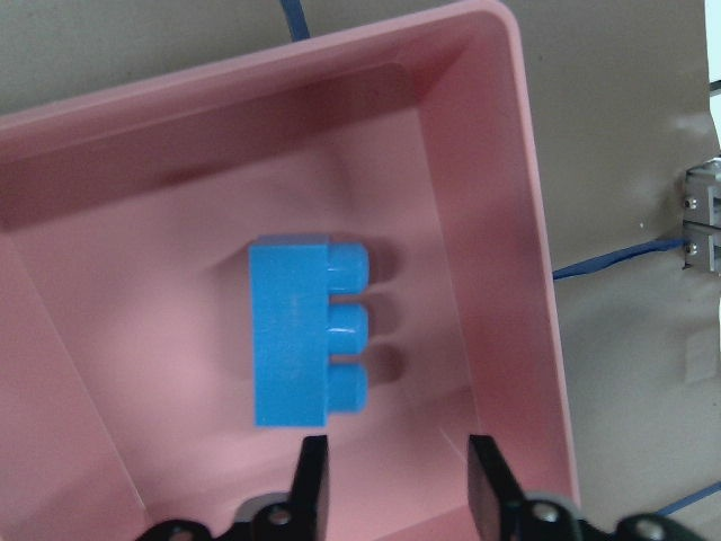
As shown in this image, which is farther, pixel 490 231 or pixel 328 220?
pixel 328 220

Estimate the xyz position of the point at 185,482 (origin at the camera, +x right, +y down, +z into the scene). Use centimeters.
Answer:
(-10.9, 12.9, 32.1)

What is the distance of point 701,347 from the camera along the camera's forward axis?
0.38m

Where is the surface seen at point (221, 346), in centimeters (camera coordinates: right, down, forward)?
(-8.2, 4.3, 30.1)

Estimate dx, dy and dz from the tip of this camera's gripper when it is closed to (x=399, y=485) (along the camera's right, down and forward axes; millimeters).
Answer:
(12, 87, 196)

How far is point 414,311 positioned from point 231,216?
0.12 meters

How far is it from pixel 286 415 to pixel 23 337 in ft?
0.44

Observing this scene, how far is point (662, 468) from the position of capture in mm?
410

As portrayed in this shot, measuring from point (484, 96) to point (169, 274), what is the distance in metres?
0.18

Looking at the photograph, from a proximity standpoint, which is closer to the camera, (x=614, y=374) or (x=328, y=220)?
(x=328, y=220)

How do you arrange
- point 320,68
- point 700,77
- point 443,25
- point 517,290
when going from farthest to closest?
1. point 700,77
2. point 517,290
3. point 320,68
4. point 443,25

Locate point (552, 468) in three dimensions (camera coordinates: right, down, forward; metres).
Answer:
(0.100, 0.104, 0.277)

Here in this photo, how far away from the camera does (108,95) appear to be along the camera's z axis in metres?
0.16

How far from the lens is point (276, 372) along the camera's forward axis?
27.0 centimetres

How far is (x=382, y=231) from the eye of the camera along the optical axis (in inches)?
11.90

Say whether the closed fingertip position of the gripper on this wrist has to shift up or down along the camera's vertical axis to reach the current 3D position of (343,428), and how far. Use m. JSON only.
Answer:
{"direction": "down", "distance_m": 0.042}

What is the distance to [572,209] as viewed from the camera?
1.071 ft

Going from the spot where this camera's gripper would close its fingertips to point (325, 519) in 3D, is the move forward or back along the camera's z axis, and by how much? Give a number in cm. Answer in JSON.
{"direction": "back", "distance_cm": 2.5}

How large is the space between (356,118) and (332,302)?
0.345 ft

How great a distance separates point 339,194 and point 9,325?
0.17 metres

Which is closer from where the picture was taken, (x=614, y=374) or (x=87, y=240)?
(x=87, y=240)

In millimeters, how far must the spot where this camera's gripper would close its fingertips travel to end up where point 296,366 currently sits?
120

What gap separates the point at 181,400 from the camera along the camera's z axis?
0.30 meters

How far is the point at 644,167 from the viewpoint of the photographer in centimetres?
32.8

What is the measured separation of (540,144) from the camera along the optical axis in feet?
1.01

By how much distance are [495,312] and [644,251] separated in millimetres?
136

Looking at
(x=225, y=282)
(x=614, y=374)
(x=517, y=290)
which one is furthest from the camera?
(x=614, y=374)
